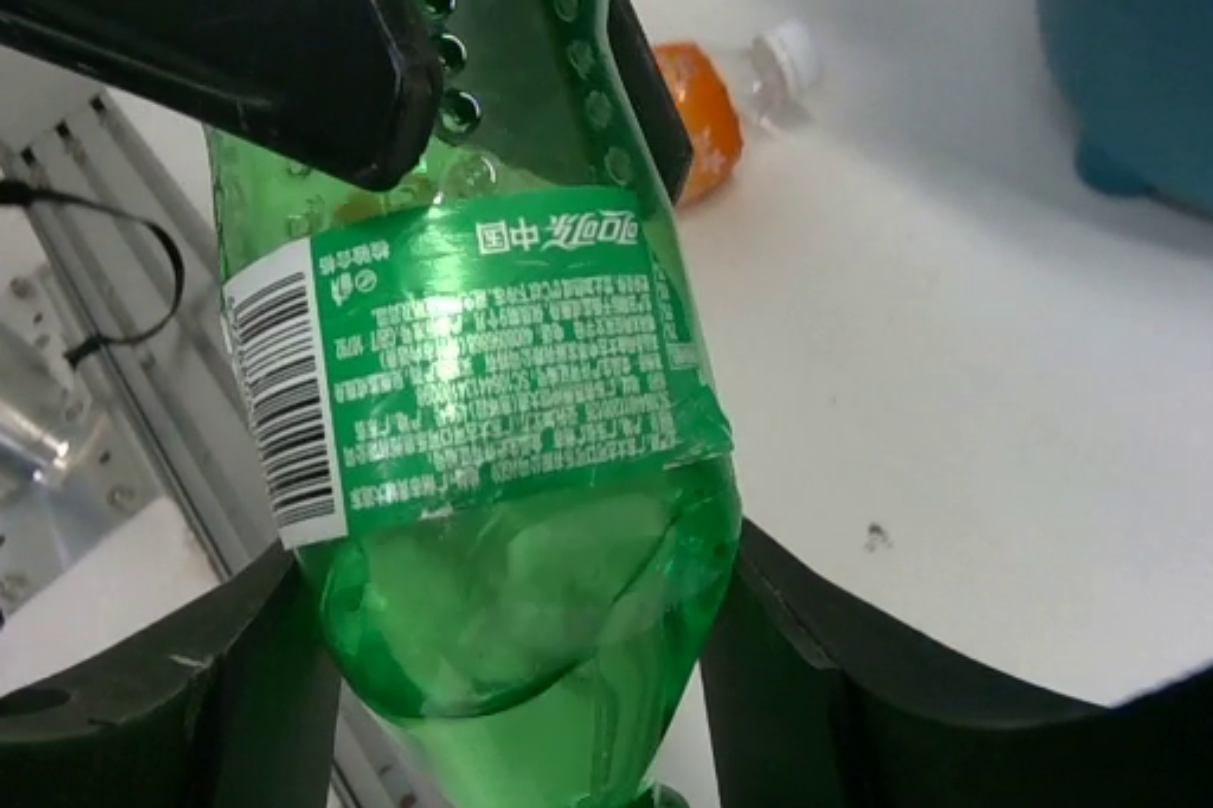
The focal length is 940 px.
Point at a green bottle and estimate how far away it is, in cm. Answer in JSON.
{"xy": [489, 422], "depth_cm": 9.3}
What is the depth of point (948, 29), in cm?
41.7
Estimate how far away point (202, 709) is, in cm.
7.8
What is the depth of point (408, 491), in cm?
9.3
